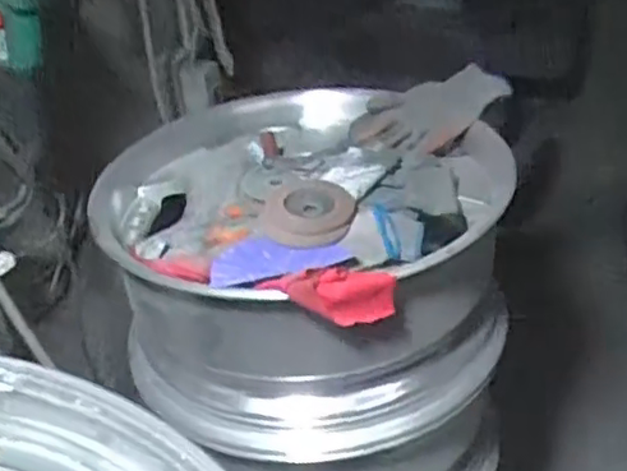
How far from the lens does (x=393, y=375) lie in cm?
81.0

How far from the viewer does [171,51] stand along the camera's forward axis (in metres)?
1.144

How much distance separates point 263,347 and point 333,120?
0.388m

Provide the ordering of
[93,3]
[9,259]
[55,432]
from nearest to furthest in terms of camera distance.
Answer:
[55,432]
[9,259]
[93,3]

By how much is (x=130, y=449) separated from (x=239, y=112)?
0.634 metres

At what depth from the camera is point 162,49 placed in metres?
1.124

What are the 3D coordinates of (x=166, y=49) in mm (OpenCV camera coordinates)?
(-216, -274, 1130)

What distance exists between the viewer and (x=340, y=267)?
74.0cm

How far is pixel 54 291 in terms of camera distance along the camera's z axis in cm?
102.9

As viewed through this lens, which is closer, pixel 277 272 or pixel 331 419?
pixel 277 272

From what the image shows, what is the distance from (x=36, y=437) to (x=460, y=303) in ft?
1.550

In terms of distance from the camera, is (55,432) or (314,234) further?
(314,234)

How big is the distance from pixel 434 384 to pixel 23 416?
1.563 feet

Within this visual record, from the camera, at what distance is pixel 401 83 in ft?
6.655

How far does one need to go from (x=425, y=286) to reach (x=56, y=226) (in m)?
0.487

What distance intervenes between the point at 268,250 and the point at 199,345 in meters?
0.134

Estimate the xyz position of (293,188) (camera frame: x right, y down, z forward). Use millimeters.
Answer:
(-22, -52, 841)

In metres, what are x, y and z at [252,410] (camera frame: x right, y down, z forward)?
(-0.067, 0.191, 0.832)

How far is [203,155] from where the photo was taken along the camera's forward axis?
1.014 m

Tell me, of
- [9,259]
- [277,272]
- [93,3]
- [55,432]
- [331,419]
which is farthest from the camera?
[93,3]

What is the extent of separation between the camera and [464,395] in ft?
2.949

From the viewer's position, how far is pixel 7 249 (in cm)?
90.4

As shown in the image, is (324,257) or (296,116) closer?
(324,257)
